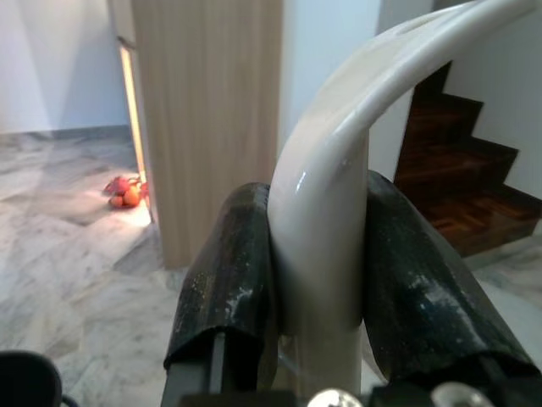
the spot at pixel <211, 129> distance from lens: 115 centimeters.
real distance the spot at pixel <286, 63> to the spot at pixel <338, 303>: 119 centimeters.
the spot at pixel <206, 97> / the spot at pixel <168, 168> distance: 27 centimeters.
farther of the spot at pixel <338, 303> and the spot at pixel <168, 168>: The spot at pixel <168, 168>.
